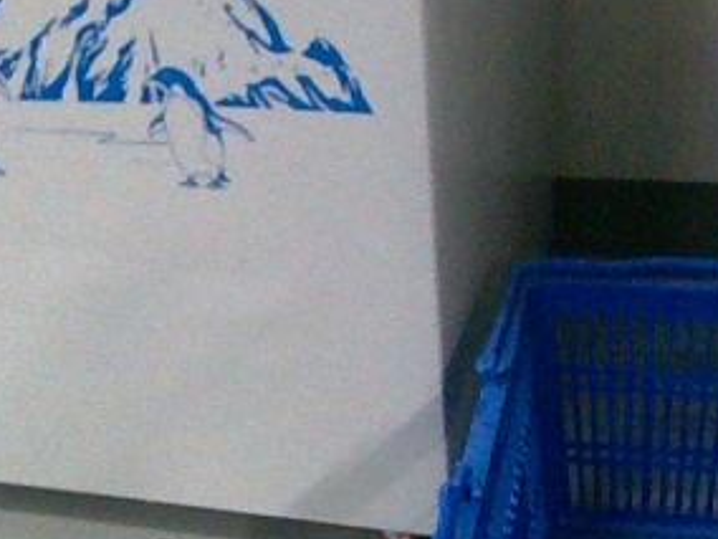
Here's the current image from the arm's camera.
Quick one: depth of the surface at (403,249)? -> Close to 66.9 cm.
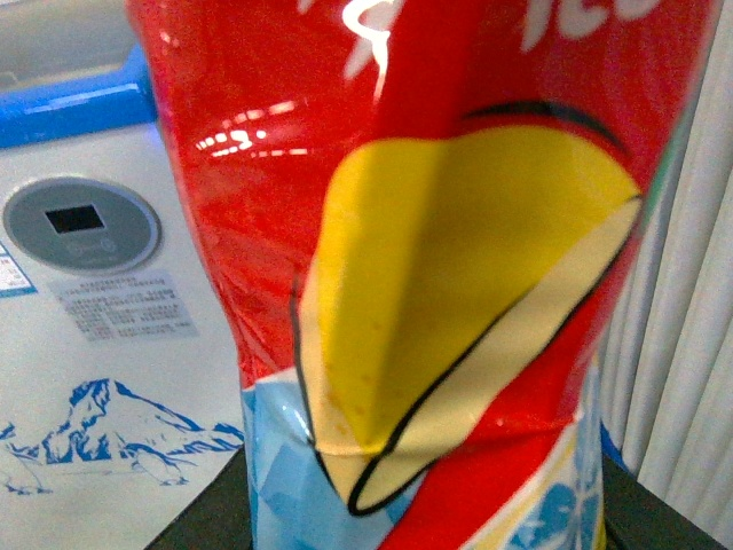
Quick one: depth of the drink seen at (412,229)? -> Close to 5.8 cm.
